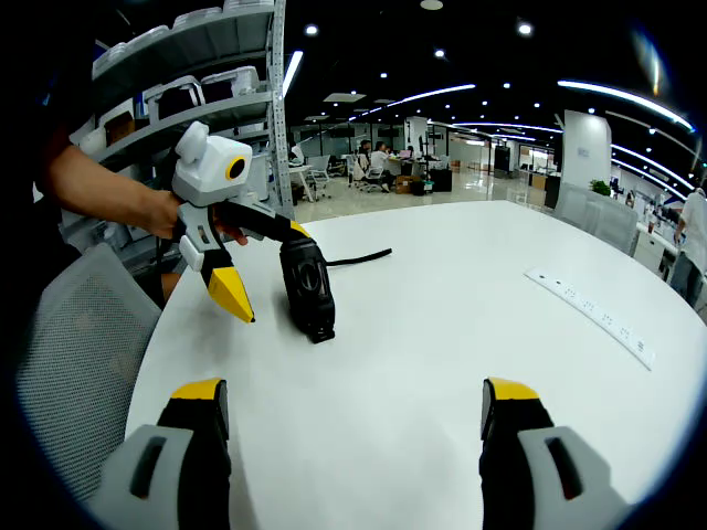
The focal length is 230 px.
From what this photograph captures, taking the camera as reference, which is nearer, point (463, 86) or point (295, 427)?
point (295, 427)

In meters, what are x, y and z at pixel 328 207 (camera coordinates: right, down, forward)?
(-0.497, -1.131, 3.894)

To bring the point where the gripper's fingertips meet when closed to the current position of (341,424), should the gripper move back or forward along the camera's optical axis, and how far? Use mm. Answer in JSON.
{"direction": "forward", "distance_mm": 26}

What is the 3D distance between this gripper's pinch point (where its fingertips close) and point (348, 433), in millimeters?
62

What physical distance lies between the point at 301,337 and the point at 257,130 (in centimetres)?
212.0

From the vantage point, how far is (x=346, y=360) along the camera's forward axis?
21.0 cm

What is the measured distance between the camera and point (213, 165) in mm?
170

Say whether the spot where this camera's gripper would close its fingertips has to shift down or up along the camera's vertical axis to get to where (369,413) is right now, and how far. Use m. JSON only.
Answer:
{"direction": "down", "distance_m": 0.048}

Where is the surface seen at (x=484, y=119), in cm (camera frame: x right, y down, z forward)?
(360.7, -435.6, 487.0)

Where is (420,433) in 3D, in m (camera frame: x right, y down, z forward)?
(0.047, 0.119, 0.139)

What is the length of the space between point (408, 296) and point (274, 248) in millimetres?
298

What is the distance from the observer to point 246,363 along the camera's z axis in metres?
0.204

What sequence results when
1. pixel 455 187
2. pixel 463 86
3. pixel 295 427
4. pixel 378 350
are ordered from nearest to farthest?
pixel 295 427 → pixel 378 350 → pixel 463 86 → pixel 455 187

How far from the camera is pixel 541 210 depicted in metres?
3.628

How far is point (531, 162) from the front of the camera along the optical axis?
4.572 m

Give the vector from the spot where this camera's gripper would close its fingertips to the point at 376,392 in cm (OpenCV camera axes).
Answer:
(1.1, 3.8, 5.1)

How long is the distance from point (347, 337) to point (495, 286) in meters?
0.227

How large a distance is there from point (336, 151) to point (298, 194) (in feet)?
7.574

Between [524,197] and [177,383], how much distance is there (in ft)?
19.192

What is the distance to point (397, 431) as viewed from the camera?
0.143 meters

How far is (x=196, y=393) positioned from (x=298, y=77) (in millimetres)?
5297

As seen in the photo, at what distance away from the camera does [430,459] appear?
0.119 meters

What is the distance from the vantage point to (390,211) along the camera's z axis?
2.153ft

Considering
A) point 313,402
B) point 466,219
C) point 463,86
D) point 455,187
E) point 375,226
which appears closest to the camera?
point 313,402

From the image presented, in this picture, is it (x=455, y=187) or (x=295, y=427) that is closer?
(x=295, y=427)

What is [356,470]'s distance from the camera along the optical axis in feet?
0.383

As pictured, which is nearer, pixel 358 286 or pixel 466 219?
pixel 358 286
